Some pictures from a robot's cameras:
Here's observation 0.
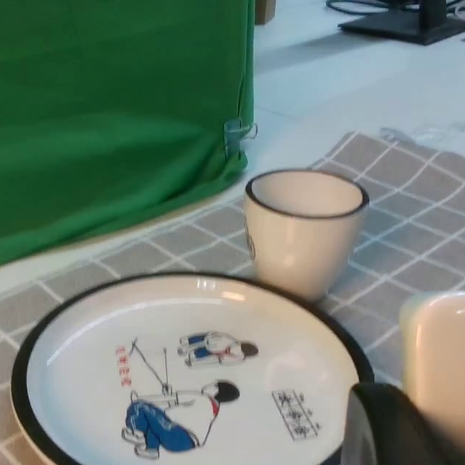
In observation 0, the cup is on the right.
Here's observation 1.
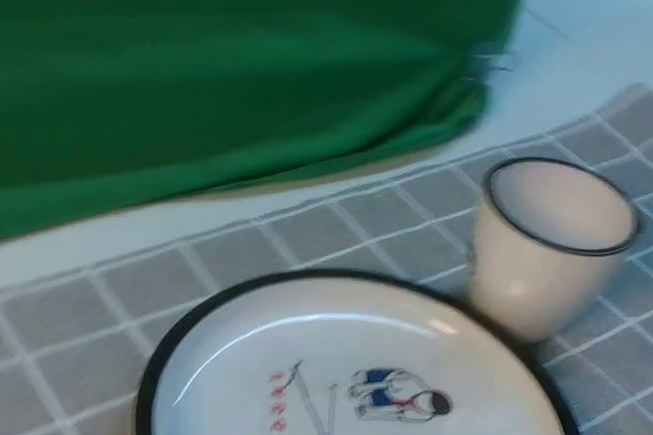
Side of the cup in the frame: right.
